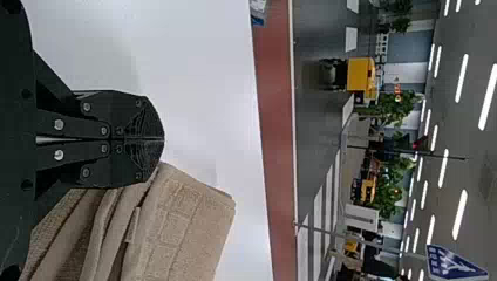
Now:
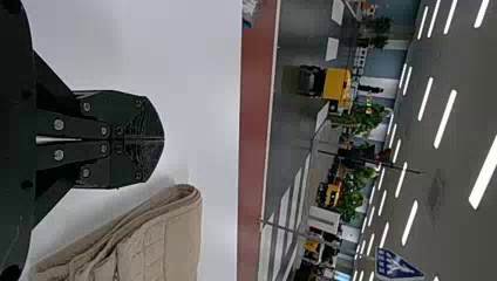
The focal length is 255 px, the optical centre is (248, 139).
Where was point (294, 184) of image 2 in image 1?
[326, 183]
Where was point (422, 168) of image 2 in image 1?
[467, 153]
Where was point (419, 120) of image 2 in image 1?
[456, 102]
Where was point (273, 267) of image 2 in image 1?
[313, 272]
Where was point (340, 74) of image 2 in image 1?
[363, 63]
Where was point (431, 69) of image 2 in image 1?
[465, 46]
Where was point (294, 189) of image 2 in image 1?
[327, 188]
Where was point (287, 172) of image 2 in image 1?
[317, 171]
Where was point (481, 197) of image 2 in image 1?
out of view
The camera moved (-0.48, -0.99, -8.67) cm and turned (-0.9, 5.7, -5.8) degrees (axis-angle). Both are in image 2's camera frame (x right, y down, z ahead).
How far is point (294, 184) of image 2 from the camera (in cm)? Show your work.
Match in image 1: (326, 183)
Lens distortion: small
With the camera's turn undone = (326, 183) rotated by (0.9, -5.7, 5.8) degrees = (294, 184)
Disparity in x = 294 − 294 = 0 px, too small to triangulate
Depth by eye ≈ 542.6 cm
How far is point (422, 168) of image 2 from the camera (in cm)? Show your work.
Match in image 1: (467, 153)
Lens distortion: small
With the camera's turn undone = (467, 153) rotated by (0.9, -5.7, 5.8) degrees = (424, 167)
Disparity in x = 424 − 422 = 2 px, too small to triangulate
Depth by eye ≈ 610.6 cm
